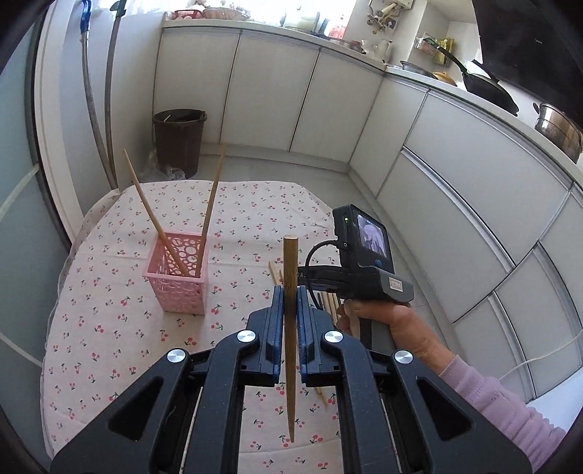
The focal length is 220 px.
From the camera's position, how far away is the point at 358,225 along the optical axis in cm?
25.1

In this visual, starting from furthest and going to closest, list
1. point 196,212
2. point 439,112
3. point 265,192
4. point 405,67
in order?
1. point 405,67
2. point 439,112
3. point 265,192
4. point 196,212

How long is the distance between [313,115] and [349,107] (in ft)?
0.735

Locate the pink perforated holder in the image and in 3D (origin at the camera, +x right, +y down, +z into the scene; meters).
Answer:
(178, 279), at (-0.126, 0.046, 0.226)

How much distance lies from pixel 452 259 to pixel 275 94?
1.103m

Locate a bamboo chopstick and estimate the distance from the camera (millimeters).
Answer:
(290,328), 117 millimeters

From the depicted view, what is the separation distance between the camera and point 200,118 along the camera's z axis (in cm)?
87.2

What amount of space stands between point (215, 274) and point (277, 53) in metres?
1.071

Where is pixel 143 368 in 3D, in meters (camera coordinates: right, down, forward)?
(-0.199, 0.175, 0.213)

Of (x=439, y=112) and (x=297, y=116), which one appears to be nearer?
(x=439, y=112)

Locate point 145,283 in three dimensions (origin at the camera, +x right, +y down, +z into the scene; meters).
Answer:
(-0.239, 0.074, 0.306)

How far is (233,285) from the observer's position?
356mm

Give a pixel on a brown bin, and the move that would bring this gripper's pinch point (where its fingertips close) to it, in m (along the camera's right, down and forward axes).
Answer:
(178, 140), offset (-0.482, -0.450, 0.675)

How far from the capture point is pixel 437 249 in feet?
2.410

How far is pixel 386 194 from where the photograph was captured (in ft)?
3.434

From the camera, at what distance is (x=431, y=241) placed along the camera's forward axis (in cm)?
76.3

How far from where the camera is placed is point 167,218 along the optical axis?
411mm

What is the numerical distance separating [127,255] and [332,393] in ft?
1.345

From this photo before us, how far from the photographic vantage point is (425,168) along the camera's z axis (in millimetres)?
788

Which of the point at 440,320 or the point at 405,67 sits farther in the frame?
the point at 405,67
